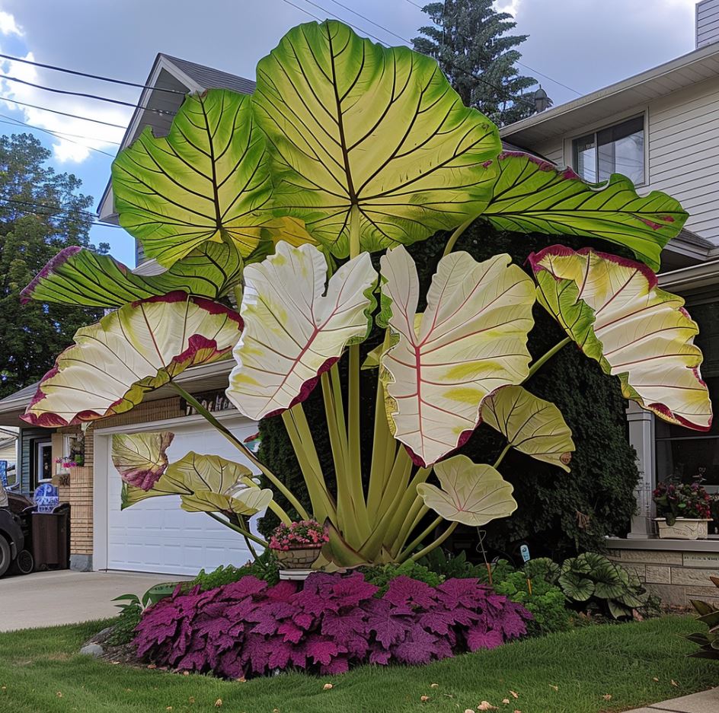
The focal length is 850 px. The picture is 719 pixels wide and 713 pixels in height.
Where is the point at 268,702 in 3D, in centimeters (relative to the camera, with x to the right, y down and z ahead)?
(-44, 166, 409)

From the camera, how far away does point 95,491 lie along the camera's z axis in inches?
506

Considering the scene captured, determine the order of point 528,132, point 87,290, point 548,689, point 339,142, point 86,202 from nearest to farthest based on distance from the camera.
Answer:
point 548,689 < point 339,142 < point 87,290 < point 528,132 < point 86,202

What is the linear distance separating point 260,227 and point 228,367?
4010mm

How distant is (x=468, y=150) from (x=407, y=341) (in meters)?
1.22

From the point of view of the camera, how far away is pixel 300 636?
4.77 meters

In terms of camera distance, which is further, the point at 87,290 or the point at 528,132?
the point at 528,132

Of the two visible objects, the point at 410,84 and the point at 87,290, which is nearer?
the point at 410,84

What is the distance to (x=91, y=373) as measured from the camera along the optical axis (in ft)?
17.2

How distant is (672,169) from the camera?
10.8 metres

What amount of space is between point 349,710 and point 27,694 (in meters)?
1.72

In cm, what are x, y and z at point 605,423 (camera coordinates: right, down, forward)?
(199, 54, 691)

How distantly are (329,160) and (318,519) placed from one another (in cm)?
243

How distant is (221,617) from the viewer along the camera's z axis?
518cm

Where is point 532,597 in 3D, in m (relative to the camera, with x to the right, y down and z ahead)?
(1.15, 1.61, 5.68)

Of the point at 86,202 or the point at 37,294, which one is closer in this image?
the point at 37,294

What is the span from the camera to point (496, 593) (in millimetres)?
5570

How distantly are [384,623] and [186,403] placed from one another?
6966mm

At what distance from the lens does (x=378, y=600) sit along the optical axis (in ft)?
16.6

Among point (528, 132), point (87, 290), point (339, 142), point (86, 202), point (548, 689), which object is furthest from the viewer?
point (86, 202)

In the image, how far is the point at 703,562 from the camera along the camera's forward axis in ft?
20.9

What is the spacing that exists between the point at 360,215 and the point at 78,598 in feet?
19.2

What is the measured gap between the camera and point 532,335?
6.59m
